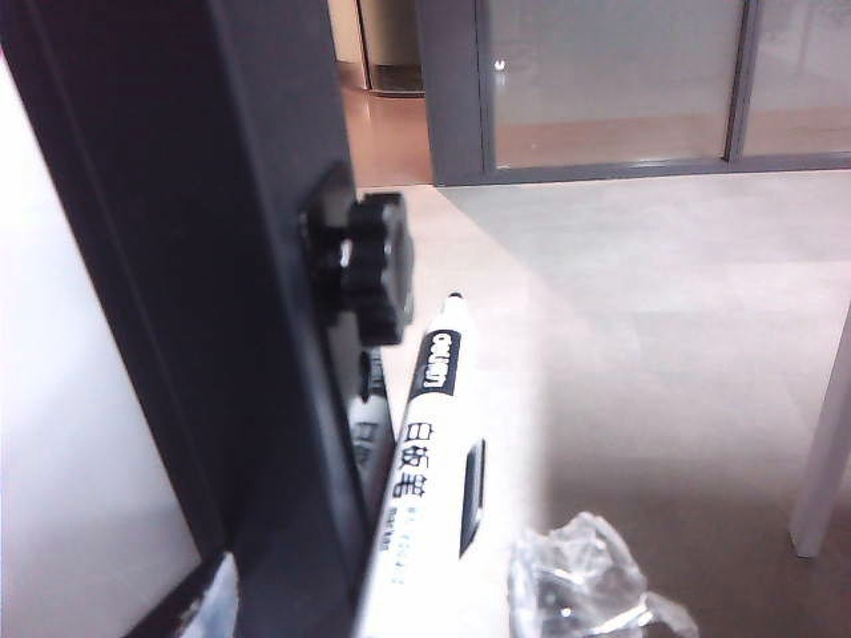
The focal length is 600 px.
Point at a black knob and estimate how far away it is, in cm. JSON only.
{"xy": [376, 259], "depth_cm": 8.2}
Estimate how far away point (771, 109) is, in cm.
231.2
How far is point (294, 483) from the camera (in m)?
0.093
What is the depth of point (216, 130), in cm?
6.7
